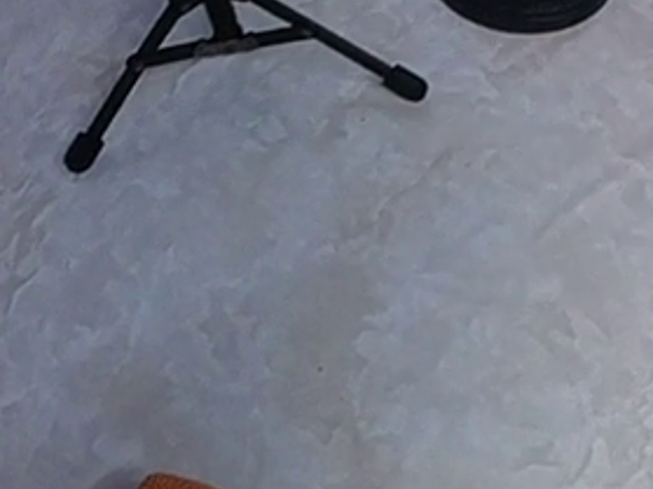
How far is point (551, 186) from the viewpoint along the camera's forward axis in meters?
0.390

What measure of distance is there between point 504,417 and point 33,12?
0.382 meters

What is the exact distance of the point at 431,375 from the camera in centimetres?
35.8

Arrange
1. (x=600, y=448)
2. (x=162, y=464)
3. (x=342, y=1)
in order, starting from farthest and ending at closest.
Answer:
(x=342, y=1) > (x=162, y=464) > (x=600, y=448)

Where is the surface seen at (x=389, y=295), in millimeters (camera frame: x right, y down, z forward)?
(29, 23, 377)

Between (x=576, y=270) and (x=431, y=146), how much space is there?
0.317 feet

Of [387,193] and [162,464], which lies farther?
[387,193]

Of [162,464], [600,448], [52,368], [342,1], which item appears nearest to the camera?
[600,448]

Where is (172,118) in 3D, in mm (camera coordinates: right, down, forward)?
(-84, -69, 443)

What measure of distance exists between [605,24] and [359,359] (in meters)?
0.232

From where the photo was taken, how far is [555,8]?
0.427 m

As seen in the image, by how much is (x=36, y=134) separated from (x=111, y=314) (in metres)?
0.130

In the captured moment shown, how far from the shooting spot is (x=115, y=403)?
1.225ft

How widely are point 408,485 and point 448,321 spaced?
0.250ft

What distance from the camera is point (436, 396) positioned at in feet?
1.156

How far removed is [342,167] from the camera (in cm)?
41.2

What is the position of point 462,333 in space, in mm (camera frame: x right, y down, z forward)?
(60, 40, 364)

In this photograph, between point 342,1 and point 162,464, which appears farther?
point 342,1

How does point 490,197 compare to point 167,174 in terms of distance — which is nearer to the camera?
point 490,197

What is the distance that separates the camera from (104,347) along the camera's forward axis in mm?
387

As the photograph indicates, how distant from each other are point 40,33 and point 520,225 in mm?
318

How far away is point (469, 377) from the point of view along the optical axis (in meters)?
0.354

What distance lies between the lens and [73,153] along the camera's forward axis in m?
0.424
